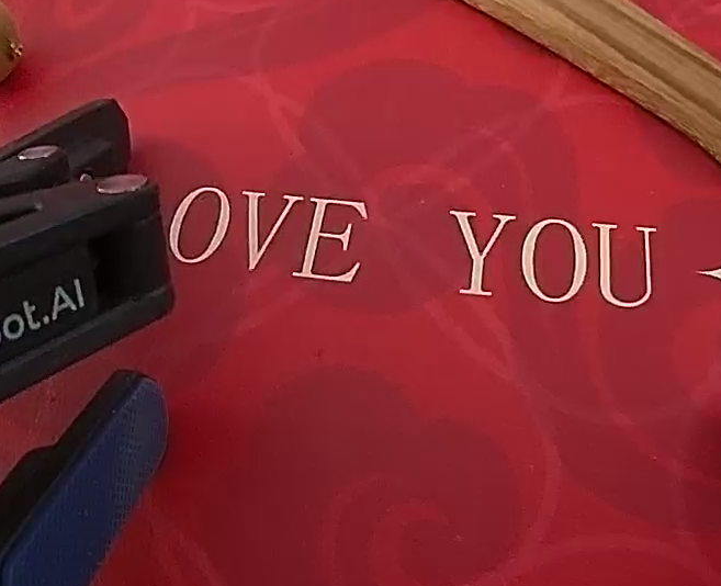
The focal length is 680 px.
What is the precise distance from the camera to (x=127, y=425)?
104 mm

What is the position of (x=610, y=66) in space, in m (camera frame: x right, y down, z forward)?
(0.055, -0.049, 0.136)

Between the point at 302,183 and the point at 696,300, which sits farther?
the point at 302,183

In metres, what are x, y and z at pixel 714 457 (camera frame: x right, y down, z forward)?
(0.061, 0.031, 0.106)

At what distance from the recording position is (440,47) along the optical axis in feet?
0.498

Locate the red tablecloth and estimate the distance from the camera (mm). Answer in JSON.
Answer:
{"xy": [438, 93], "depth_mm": 146}

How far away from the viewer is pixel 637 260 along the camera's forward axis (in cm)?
12.4

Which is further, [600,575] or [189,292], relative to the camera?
[189,292]

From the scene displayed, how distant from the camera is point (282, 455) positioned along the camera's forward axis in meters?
0.117

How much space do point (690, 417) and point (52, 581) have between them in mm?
105

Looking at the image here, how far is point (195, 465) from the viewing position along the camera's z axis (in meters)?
0.117

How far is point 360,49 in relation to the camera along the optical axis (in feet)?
0.505

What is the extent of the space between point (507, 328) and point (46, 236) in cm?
8.0

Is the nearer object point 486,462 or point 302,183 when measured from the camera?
point 486,462

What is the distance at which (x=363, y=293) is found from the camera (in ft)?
0.419

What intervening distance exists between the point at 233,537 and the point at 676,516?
2.97 inches

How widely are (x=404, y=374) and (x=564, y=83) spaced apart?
7.6 centimetres

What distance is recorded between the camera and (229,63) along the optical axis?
0.157m
